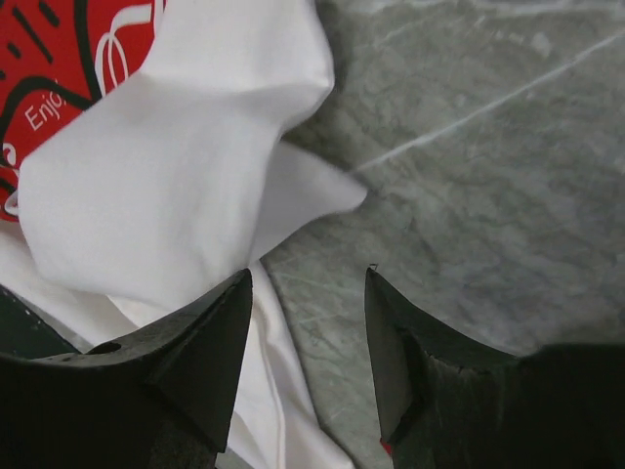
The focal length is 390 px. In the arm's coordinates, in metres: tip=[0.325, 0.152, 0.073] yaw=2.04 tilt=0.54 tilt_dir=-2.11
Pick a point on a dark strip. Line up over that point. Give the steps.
Dark strip: pixel (46, 54)
Spot straight below the gripper: (347, 222)
Gap right in the picture: about -0.177 m
Gap up in the picture: about 0.083 m
Picture right, in the arm's axes = (cos(yaw), sin(yaw)) = (cos(2.04), sin(2.04)) = (-0.452, 0.892)
Picture up, in the arm's axes = (-sin(yaw), cos(yaw)) = (-0.892, -0.452)
Move = gap right * picture right + gap up * picture up = -0.177 * (-0.452, 0.892) + 0.083 * (-0.892, -0.452) = (0.006, -0.195) m
Target = tip + move = (0.325, 0.152) + (0.006, -0.195) = (0.331, -0.043) m
Distance to move = sqrt(0.006^2 + (-0.195)^2) = 0.195 m
Lined up before the move (within 0.02 m)? 0.195 >= 0.02, so no
